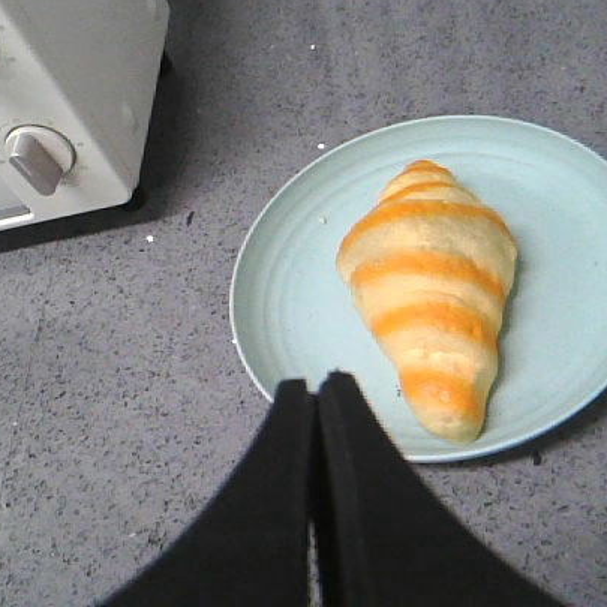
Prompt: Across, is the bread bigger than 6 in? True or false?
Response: false

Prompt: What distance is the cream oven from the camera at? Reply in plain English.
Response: The camera is separated from the cream oven by 13.3 in.

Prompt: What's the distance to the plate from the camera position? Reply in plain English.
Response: The plate is at a depth of 13.6 in.

